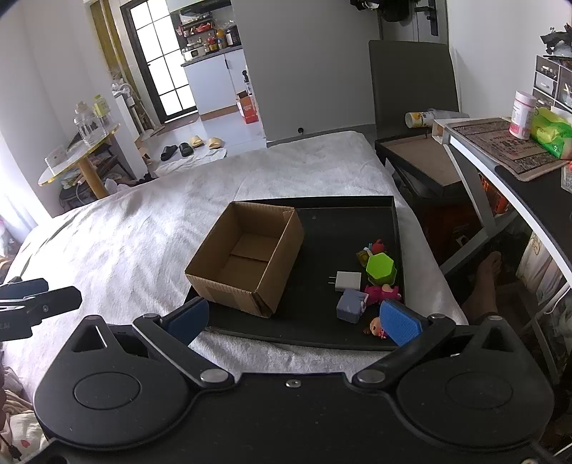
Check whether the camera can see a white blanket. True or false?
True.
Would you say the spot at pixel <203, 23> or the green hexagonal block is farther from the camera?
spot at pixel <203, 23>
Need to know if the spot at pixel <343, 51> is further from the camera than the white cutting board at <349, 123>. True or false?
Not visible.
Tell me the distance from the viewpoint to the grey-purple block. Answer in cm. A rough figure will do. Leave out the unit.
40
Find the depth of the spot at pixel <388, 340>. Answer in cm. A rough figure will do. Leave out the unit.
38
